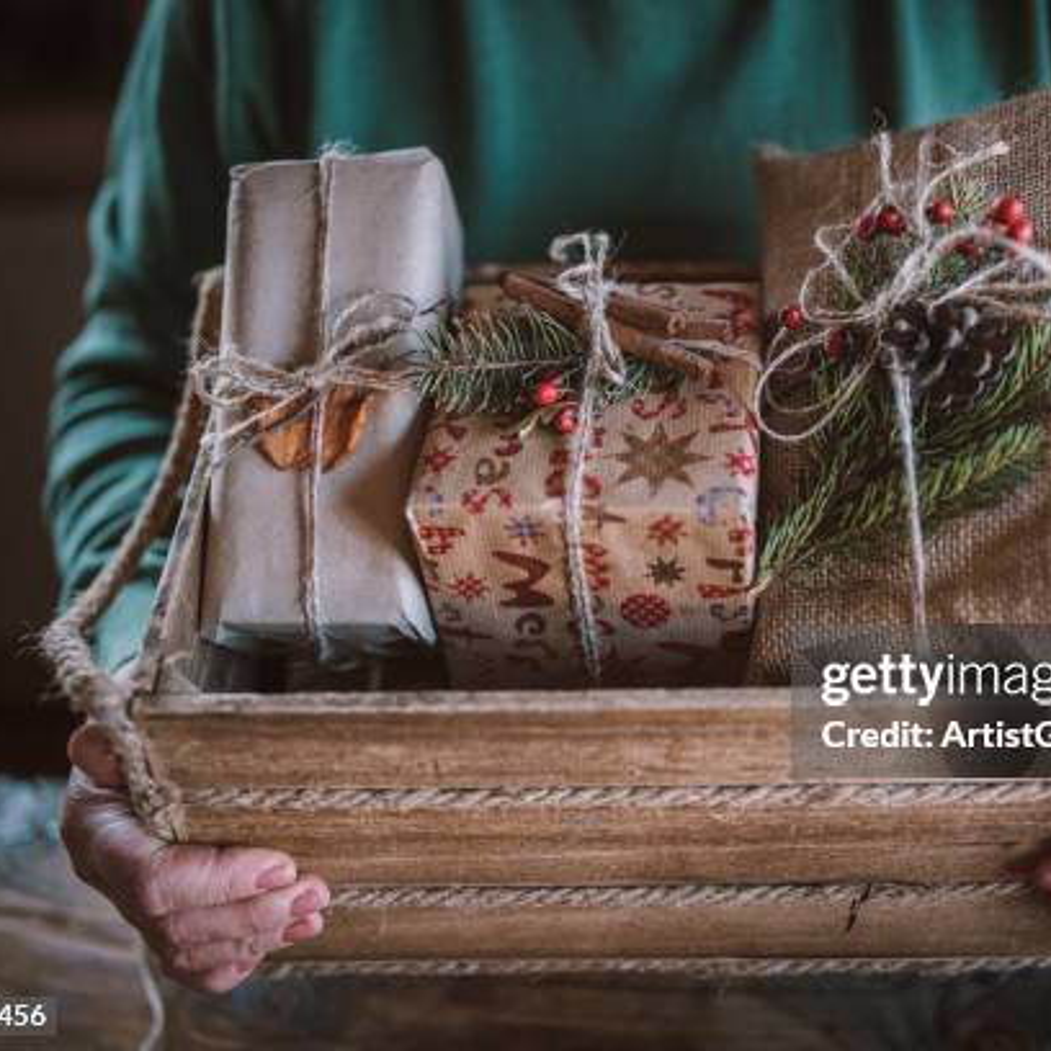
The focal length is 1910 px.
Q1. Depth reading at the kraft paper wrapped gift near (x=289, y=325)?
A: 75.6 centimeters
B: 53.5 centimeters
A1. A

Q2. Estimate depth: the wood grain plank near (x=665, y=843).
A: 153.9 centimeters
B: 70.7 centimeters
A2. B

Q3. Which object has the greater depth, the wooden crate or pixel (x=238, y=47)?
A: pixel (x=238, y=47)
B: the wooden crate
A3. A

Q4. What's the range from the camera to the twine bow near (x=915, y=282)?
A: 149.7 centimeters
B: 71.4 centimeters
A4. B

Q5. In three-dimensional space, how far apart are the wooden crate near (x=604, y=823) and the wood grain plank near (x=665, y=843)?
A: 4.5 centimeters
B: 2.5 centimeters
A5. B

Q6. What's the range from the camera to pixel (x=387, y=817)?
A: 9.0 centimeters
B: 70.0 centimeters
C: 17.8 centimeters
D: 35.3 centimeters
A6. B

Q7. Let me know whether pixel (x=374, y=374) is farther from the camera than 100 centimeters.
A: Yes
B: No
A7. B

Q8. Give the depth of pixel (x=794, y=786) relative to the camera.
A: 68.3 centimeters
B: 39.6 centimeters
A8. A

